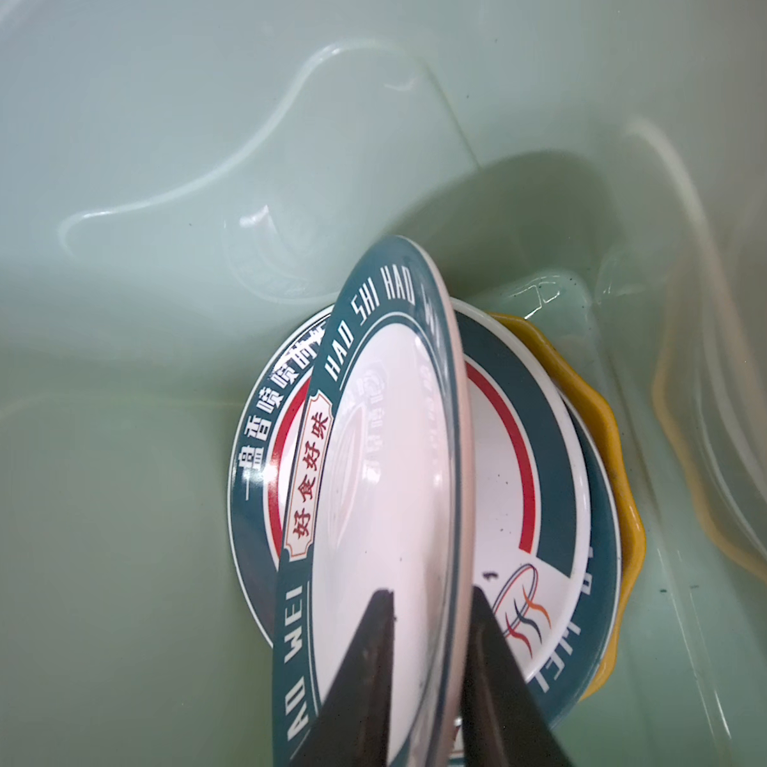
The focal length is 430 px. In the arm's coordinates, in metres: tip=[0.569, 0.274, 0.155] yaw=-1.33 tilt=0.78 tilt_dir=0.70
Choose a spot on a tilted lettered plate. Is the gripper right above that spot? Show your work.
Tilted lettered plate: at (388, 464)
Where the gripper would land: (427, 605)
Gap right in the picture ~ -0.024 m
Gap up in the picture ~ 0.029 m
Picture right, in the arm's axes = (cos(yaw), sin(yaw)) = (cos(-1.33), sin(-1.33)) = (0.238, -0.971)
Picture up, in the arm's axes = (-sin(yaw), cos(yaw)) = (0.971, 0.238)
Move = gap right * picture right + gap up * picture up = -0.024 * (0.238, -0.971) + 0.029 * (0.971, 0.238) = (0.022, 0.030) m
New position = tip + move = (0.569, 0.274) + (0.022, 0.030) = (0.591, 0.304) m
Distance to move = sqrt(0.022**2 + 0.030**2) = 0.037 m
Lined up (within 0.02 m)? 0.037 >= 0.02, so no
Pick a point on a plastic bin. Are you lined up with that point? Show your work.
Plastic bin: at (70, 199)
Where the gripper would land: (427, 605)
Gap right in the picture ~ -0.098 m
Gap up in the picture ~ 0.101 m
Picture right, in the arm's axes = (cos(yaw), sin(yaw)) = (cos(-1.33), sin(-1.33)) = (0.238, -0.971)
Picture up, in the arm's axes = (-sin(yaw), cos(yaw)) = (0.971, 0.238)
Move = gap right * picture right + gap up * picture up = -0.098 * (0.238, -0.971) + 0.101 * (0.971, 0.238) = (0.075, 0.119) m
New position = tip + move = (0.569, 0.274) + (0.075, 0.119) = (0.644, 0.393) m
Distance to move = sqrt(0.075**2 + 0.119**2) = 0.141 m
Lined up (within 0.02 m)? 0.141 >= 0.02, so no
